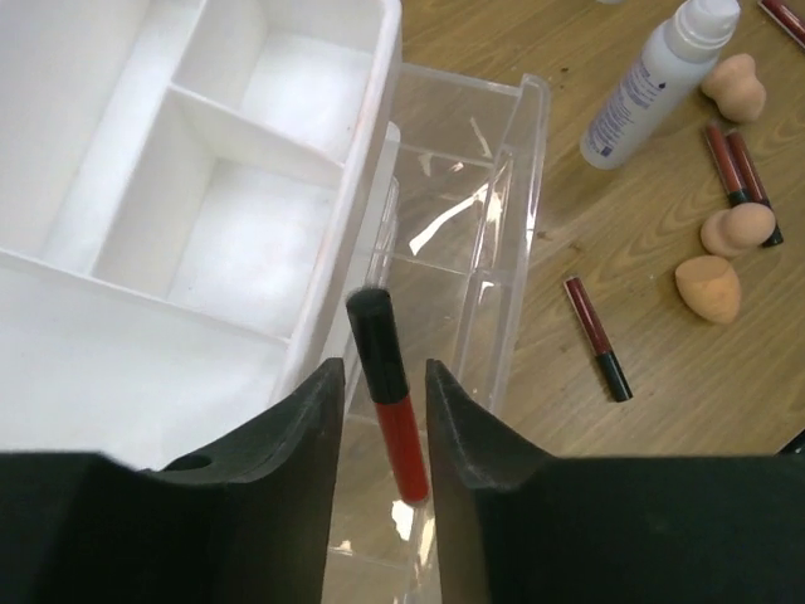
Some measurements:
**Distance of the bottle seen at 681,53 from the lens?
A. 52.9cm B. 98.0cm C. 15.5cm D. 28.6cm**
D. 28.6cm

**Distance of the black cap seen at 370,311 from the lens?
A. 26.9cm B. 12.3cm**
B. 12.3cm

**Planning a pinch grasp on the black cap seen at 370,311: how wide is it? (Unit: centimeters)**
1.1cm

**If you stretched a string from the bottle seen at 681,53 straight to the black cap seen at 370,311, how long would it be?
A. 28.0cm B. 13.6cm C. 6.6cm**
A. 28.0cm

